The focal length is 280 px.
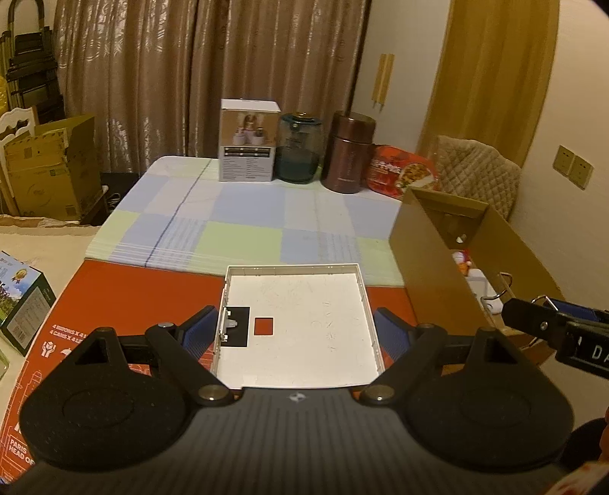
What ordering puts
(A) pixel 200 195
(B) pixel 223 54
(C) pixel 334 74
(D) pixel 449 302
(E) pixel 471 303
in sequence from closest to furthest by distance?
(E) pixel 471 303 < (D) pixel 449 302 < (A) pixel 200 195 < (B) pixel 223 54 < (C) pixel 334 74

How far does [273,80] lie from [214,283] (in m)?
1.28

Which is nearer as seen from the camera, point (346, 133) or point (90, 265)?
point (90, 265)

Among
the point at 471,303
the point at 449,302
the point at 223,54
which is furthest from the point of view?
the point at 223,54

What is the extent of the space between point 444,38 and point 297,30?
89.3 centimetres

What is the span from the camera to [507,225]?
0.44 meters

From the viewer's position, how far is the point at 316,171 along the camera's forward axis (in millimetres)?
728

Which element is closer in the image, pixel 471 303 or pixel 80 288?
pixel 471 303

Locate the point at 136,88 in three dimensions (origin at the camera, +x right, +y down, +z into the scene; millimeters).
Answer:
(-914, -879, 1260)

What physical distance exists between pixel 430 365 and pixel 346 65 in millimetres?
1591

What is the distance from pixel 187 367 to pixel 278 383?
7.3 centimetres

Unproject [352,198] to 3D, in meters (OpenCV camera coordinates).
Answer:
(0.138, -0.107, 0.690)

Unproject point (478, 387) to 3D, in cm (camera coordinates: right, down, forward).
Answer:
(4.5, 3.6, 5.4)

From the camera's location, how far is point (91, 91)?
3.873ft

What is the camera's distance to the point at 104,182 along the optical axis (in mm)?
1421

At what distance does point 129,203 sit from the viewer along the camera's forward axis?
1.763 feet

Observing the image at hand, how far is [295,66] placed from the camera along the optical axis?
1.28 m

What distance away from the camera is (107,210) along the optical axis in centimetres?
122.6

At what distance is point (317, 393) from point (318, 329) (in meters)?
0.09

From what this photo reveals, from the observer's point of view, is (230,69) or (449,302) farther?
(230,69)

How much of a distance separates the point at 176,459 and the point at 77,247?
104.5 cm

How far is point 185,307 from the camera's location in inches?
14.54

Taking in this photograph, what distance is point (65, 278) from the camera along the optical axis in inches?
26.06
